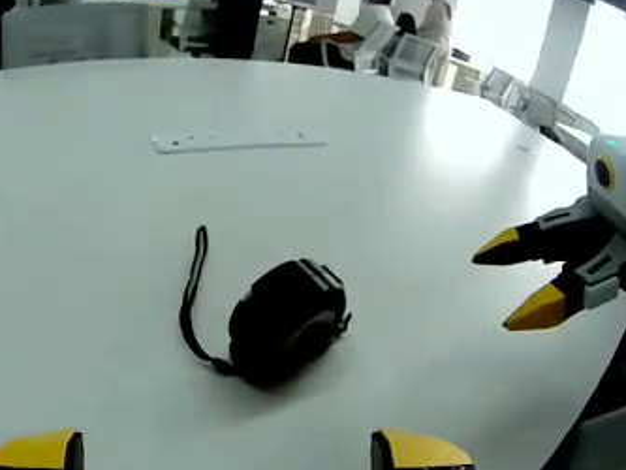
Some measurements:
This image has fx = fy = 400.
(1) Is point (408, 294) in excess of 91 centimeters from the lens?
Solution: No
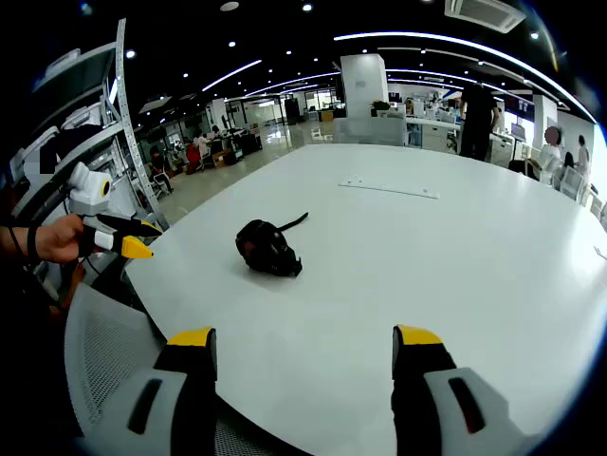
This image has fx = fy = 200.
(2) Is point (418, 201) in excess of 20 centimeters from the lens?
Solution: Yes
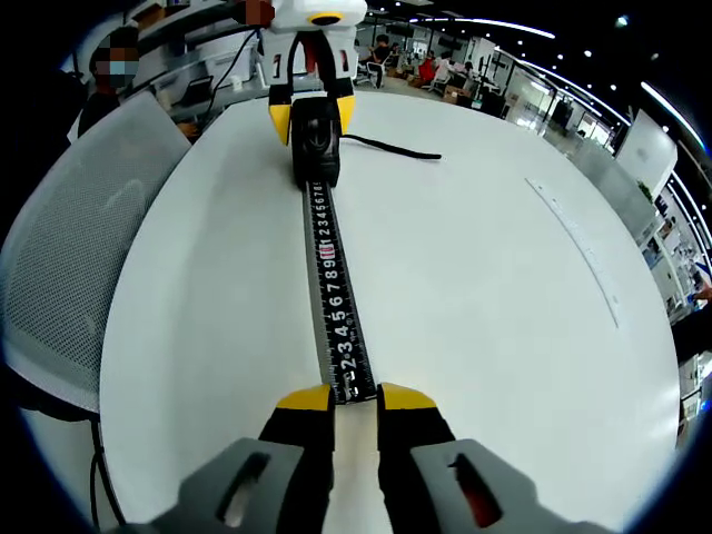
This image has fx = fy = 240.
(3) Is point (482, 106) in excess of 700 centimeters from the lens?
Solution: No
